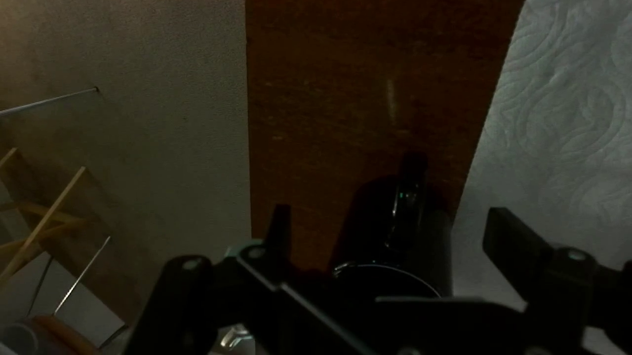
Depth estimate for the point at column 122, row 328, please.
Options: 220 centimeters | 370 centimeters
220 centimeters

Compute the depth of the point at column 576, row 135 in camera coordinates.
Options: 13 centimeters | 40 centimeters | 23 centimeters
23 centimeters

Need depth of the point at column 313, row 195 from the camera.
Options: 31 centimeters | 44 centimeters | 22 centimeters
31 centimeters

